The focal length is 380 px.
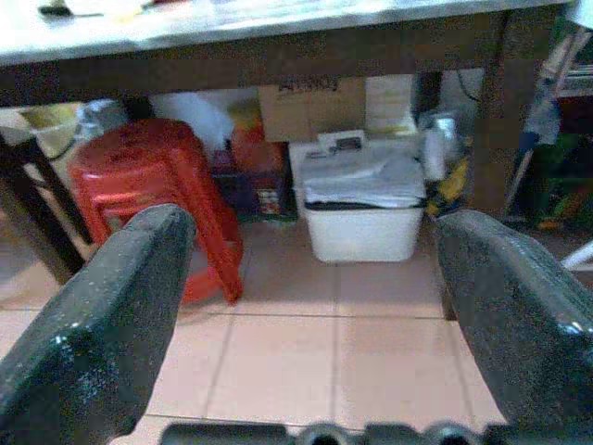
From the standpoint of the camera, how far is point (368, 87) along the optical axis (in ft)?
3.490

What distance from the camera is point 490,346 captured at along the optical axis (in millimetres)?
78

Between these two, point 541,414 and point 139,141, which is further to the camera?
point 139,141

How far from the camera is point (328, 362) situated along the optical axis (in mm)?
902

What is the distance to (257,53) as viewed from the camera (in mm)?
574

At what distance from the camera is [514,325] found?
0.070 m

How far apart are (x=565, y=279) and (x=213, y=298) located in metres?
1.104

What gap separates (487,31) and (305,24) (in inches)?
9.74

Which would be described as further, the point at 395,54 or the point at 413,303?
the point at 413,303

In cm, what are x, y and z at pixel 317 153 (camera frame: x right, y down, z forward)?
(5.6, -19.2, 113.2)

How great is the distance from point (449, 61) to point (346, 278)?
68.7 centimetres

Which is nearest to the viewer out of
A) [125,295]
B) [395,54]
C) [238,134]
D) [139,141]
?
[125,295]

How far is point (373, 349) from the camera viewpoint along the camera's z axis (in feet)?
2.978

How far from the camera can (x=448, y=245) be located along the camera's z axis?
9.7 cm

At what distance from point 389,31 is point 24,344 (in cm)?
57.0

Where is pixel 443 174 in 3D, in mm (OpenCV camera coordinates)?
(403, -119, 1052)

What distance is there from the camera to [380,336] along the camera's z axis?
933 mm

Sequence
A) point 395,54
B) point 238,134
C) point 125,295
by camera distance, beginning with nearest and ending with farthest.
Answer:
point 125,295 < point 395,54 < point 238,134

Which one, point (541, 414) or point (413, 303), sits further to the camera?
point (413, 303)

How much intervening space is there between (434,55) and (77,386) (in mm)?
595

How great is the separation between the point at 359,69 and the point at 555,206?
777 mm

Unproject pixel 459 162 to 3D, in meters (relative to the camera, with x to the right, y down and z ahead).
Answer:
(0.437, -0.149, 1.030)

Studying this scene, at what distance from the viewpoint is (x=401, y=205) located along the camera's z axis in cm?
95.6
